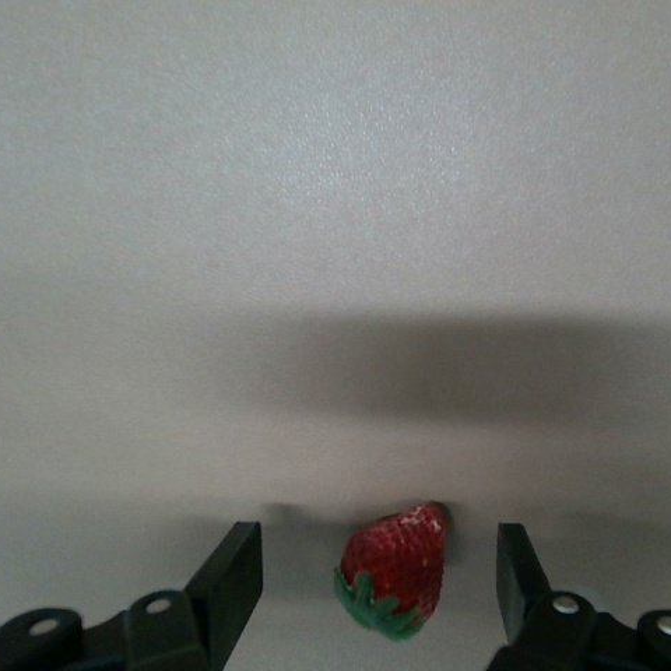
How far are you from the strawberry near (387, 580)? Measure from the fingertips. The strawberry near (387, 580) is 0.8 inches away.
